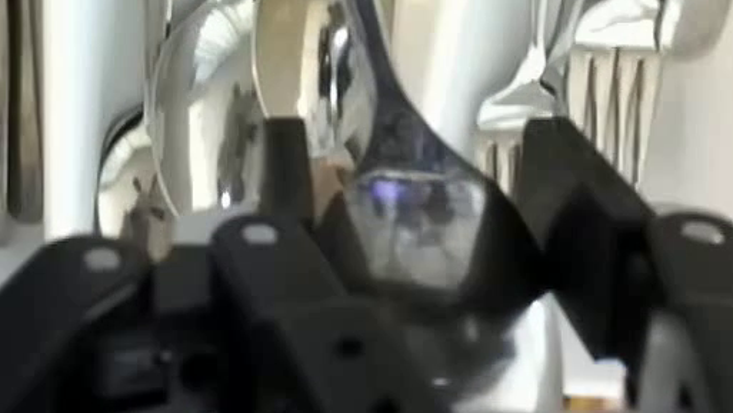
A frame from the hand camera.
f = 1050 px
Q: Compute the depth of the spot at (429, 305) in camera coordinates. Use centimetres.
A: 16.6 cm
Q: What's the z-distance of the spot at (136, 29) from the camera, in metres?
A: 0.275 m
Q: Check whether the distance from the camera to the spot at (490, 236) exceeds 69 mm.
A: yes
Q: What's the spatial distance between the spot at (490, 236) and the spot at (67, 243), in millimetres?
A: 73 mm
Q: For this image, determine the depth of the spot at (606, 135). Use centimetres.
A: 30.6 cm
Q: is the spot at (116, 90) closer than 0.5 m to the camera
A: yes
